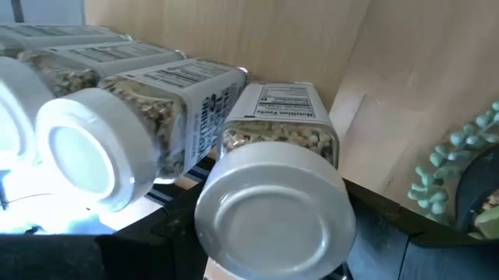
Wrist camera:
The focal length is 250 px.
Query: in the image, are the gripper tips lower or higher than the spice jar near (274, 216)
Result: In the image, the gripper tips appear higher than the spice jar near (274, 216).
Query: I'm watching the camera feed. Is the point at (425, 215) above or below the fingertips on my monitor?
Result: The point at (425, 215) appears below the fingertips in the frame.
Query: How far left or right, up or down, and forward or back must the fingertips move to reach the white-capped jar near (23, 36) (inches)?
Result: The move is 4.9 inches to the left, 2.5 inches up and 1.5 inches forward.
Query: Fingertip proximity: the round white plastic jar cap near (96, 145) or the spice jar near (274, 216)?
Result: The spice jar is closer.
